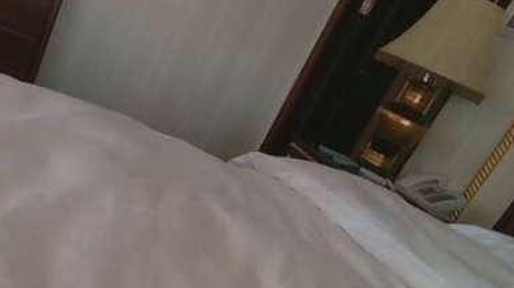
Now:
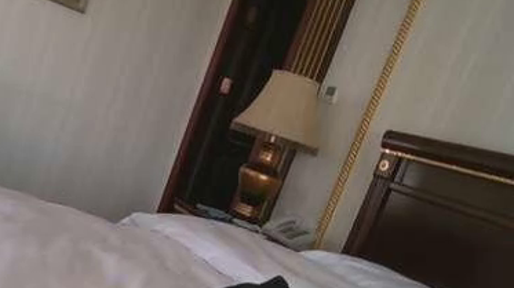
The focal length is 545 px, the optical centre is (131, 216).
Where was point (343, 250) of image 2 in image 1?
[496, 225]
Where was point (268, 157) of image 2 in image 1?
[415, 99]
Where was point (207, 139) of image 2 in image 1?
[333, 68]
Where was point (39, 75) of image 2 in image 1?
out of view
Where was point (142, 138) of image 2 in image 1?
[258, 59]
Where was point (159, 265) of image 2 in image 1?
[293, 235]
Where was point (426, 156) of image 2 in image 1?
out of view
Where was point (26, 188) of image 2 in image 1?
[124, 102]
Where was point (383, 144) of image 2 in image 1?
out of view
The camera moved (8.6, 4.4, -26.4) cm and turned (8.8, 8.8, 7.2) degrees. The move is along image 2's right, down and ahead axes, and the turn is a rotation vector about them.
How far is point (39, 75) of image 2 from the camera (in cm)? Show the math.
In image 1: out of view, so can't triangulate
Depth ≈ 336.4 cm
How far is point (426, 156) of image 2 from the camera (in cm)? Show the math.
In image 1: out of view, so can't triangulate
Depth ≈ 206.6 cm
